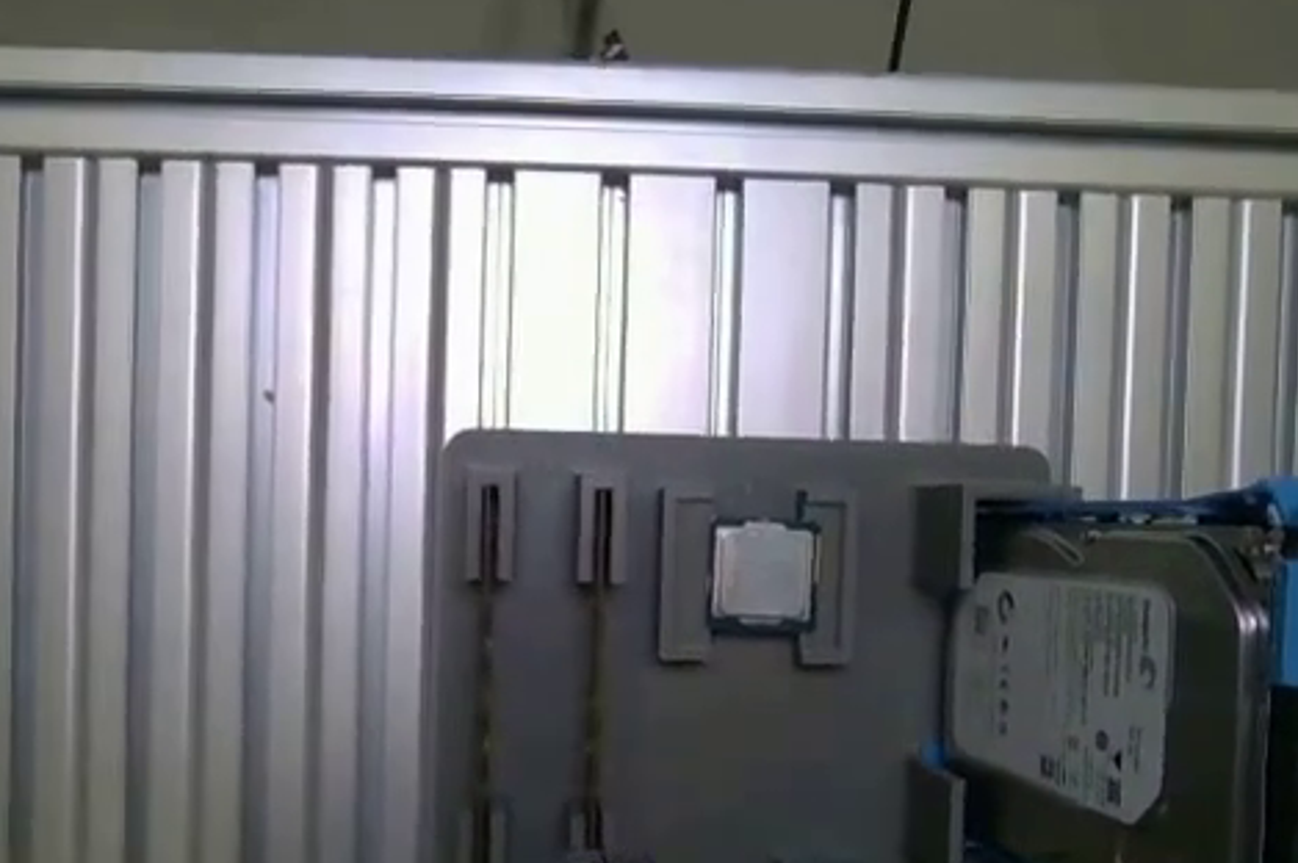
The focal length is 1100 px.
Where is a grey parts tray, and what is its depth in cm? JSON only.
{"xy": [693, 690], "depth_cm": 36.8}
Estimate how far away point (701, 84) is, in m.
0.371
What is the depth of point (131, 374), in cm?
37.0
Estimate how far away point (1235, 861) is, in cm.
22.9
